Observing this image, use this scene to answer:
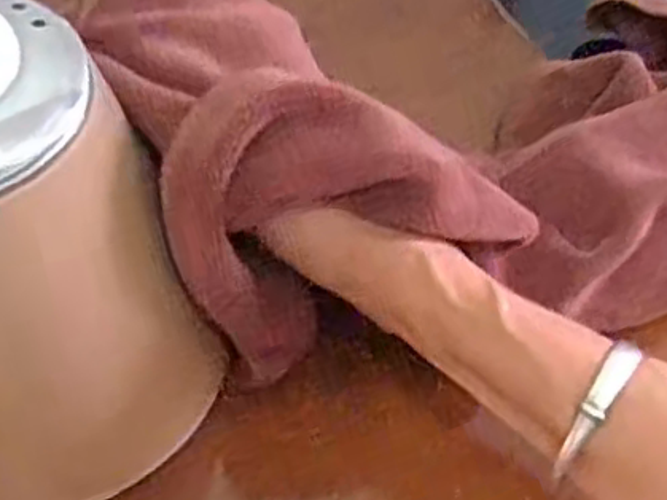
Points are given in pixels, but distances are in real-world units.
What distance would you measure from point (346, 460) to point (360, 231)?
0.488 ft

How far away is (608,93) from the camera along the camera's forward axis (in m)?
0.423

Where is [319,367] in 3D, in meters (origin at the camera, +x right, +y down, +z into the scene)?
(-0.006, 0.051, 0.421)

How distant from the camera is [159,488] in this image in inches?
16.06

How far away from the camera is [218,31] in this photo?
324 millimetres

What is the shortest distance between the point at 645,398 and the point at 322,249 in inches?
4.44

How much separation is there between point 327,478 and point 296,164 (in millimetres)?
181

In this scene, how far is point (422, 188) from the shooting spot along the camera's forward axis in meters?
0.298

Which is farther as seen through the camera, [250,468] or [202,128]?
[250,468]

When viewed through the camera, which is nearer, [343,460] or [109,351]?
[109,351]

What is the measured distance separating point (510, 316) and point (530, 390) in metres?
0.024

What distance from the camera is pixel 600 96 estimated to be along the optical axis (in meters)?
0.424

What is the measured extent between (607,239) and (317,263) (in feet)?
0.434

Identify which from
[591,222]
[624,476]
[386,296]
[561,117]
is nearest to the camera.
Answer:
[624,476]

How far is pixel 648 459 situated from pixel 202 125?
0.166 meters

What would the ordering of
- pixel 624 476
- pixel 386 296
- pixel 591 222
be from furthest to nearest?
pixel 591 222 → pixel 386 296 → pixel 624 476

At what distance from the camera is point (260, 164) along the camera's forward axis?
290 millimetres

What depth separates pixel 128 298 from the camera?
1.028 ft

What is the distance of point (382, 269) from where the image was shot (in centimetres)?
30.9

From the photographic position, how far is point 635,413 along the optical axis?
27.9 centimetres

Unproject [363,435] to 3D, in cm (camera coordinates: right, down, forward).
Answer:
(1.4, 8.2, 42.1)

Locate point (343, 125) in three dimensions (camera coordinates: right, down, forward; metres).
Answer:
(0.003, -0.038, 0.291)

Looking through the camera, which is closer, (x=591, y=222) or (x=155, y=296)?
(x=155, y=296)
